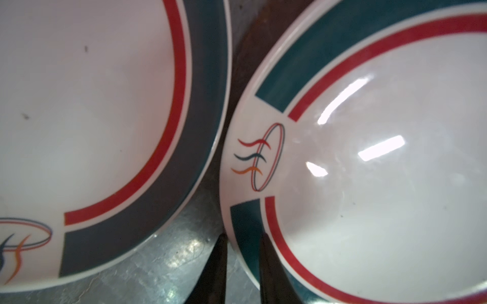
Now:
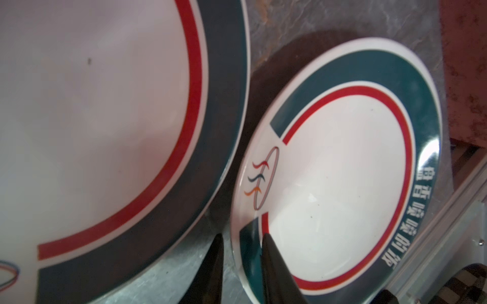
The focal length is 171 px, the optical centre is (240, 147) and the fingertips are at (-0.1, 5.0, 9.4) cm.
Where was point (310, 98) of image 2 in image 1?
[324, 60]
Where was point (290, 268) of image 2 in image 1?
[308, 268]
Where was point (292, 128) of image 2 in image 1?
[303, 100]
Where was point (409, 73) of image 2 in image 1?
out of view
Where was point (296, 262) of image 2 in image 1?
[316, 262]
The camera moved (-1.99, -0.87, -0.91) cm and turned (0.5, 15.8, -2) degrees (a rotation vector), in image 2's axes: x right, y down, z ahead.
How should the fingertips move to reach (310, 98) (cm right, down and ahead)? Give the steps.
Same point in image 1: (324, 60)
Lens distortion: small
With the camera's turn undone = (324, 60) rotated by (-0.5, -15.8, 2) degrees = (274, 71)
Disparity in x = 274 - 310 = -36 px
Pixels from centre = 274 - 240 = 34 px
Depth = (focal length · move right - pixels from centre · move ahead) / disparity = (171 · (-1.99) - 34 · (-0.91)) / (-36) = (-340.29 - (-30.94)) / (-36) = -309.35 / (-36) = 8.6 cm
Right of the camera ≈ 3.5 cm
Down from the camera ≈ -2.3 cm
From the fingertips = (right, down, depth) - fingertips = (3.5, -2.3, 8.6) - (-0.1, 5.0, 9.4) = (3.6, -7.3, -0.8) cm
Between the fingers? no
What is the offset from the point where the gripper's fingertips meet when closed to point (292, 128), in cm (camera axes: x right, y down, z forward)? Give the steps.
Same point in image 1: (303, 100)
Lens distortion: small
With the camera's turn undone = (303, 100) rotated by (-0.5, -15.8, 2) degrees = (255, 106)
Disparity in x = 255 - 292 = -37 px
Pixels from centre = 255 - 240 = 15 px
Depth = (focal length · move right - pixels from centre · move ahead) / disparity = (171 · (-1.99) - 15 · (-0.91)) / (-37) = (-340.29 - (-13.65)) / (-37) = -326.64 / (-37) = 8.8 cm
Right of the camera = (x - centre x) · depth / focal length = (292 - 240) · 8.8 / 171 = 2.7 cm
Down from the camera = (y - centre y) · depth / focal length = (128 - 147) · 8.8 / 171 = -1.0 cm
From the fingertips = (right, down, depth) - fingertips = (2.7, -1.0, 8.8) - (-0.1, 5.0, 9.4) = (2.8, -6.0, -0.6) cm
Between the fingers? no
